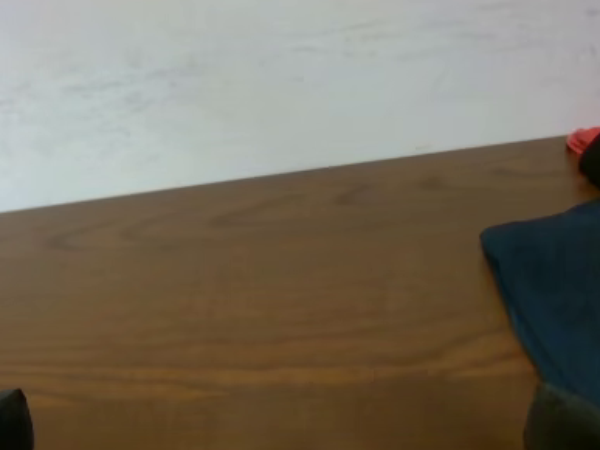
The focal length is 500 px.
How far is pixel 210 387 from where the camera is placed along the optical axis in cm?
32.5

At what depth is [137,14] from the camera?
1.713 ft

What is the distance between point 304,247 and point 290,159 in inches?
6.68

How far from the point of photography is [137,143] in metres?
0.593

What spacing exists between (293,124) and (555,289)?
1.080 feet

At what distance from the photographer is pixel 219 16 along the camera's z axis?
0.520m

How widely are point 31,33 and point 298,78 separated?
0.960 feet

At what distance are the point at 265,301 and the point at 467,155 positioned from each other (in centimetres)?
30.6

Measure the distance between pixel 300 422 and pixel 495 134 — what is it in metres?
0.420

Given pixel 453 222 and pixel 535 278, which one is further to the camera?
pixel 453 222

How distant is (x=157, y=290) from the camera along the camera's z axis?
435 millimetres

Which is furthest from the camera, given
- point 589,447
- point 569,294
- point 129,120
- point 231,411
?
point 129,120

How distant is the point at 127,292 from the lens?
17.29 inches

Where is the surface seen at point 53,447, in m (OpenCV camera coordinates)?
(-0.154, 0.139, 0.300)

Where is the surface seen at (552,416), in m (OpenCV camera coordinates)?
(0.044, 0.033, 0.088)

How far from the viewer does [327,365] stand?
32.9cm

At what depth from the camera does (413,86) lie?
55.1 cm

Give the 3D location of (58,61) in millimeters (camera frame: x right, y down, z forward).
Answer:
(-268, -181, 548)

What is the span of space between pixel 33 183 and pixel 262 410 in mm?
483

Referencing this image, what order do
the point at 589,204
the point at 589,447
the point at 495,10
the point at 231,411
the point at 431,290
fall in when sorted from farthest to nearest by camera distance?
the point at 495,10, the point at 589,204, the point at 431,290, the point at 231,411, the point at 589,447

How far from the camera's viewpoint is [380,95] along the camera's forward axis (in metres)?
0.557

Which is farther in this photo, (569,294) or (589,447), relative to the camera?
(569,294)

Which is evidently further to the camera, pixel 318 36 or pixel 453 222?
pixel 318 36
